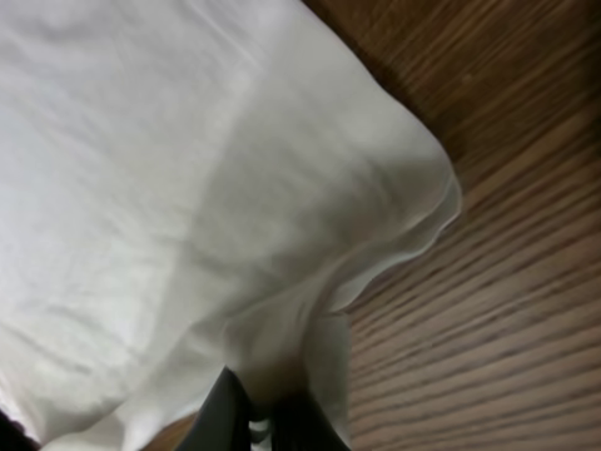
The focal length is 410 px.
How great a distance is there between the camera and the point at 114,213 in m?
0.216

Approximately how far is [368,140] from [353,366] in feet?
0.363

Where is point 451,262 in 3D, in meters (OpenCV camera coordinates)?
(0.053, 0.013, 0.147)

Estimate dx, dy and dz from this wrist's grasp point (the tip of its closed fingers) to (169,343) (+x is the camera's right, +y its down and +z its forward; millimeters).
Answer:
(-79, 44, 167)

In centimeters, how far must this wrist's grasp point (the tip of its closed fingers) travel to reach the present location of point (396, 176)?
7.8

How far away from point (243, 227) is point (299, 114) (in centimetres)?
6.0

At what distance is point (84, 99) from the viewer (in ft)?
0.601

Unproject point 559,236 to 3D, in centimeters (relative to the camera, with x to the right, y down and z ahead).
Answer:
(7.8, 0.3, 12.8)

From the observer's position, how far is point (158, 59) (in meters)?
0.156

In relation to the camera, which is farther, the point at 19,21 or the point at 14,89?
the point at 14,89

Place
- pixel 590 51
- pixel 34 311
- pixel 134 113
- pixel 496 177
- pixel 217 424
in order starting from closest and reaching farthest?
pixel 217 424
pixel 590 51
pixel 496 177
pixel 134 113
pixel 34 311

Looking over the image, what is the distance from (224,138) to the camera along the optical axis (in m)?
0.161

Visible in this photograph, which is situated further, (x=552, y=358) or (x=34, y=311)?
(x=34, y=311)

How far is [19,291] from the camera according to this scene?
1.066 ft

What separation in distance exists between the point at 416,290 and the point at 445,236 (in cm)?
2.7

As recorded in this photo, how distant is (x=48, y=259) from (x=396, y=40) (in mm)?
271

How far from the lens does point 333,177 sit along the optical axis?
5.87 inches

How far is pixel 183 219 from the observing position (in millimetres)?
196

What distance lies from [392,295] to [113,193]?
14.9 cm

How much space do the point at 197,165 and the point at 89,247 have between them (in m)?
0.118

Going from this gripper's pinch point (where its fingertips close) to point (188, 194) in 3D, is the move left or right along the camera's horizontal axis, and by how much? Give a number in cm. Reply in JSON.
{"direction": "left", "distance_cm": 4.4}

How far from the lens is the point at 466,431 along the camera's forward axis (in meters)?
0.184

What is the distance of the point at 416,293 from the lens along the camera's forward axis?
0.524 feet

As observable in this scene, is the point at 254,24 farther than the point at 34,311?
No

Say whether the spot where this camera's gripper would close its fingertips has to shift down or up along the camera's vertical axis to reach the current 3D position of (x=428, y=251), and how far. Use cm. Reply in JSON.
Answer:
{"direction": "up", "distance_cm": 2.5}

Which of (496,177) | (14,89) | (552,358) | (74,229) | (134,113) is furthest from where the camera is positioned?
(74,229)

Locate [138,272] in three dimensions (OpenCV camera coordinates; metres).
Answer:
(-0.097, 0.028, 0.235)
